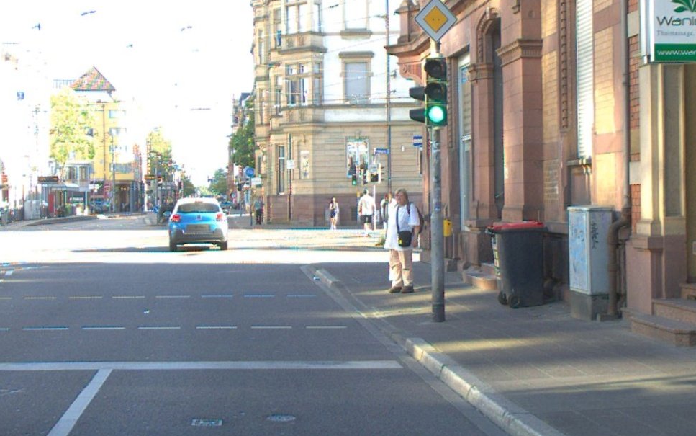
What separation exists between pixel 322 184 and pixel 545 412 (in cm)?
5684

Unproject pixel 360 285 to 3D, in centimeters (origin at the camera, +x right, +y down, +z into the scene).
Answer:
(21, 110, 2015)

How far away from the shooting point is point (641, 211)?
1314 centimetres

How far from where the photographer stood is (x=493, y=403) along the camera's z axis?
8.97 meters

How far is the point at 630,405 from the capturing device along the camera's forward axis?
8384mm

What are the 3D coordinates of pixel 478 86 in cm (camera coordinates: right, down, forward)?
(224, -214, 1993)

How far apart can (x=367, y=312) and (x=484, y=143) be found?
14.6 feet

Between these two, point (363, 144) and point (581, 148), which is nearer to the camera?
point (581, 148)

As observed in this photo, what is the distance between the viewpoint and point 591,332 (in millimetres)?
12436

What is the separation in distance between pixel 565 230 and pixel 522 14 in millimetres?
3233

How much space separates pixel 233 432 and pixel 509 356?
3818 mm

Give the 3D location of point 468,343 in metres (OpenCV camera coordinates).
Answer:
(1.25, 1.24, 12.06)

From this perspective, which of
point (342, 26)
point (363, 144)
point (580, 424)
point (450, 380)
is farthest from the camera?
point (363, 144)

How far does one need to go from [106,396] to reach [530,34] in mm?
9595

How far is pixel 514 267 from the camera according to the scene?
15.5m

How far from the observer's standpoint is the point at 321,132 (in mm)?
65011

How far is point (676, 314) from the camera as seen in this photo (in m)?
12.0

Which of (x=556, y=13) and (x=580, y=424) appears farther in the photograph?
(x=556, y=13)

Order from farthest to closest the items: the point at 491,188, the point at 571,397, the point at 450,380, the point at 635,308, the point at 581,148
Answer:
the point at 491,188
the point at 581,148
the point at 635,308
the point at 450,380
the point at 571,397

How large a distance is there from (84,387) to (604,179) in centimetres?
726

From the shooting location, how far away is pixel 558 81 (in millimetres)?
16142

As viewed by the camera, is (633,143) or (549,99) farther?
(549,99)

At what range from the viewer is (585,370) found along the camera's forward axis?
10.1 metres
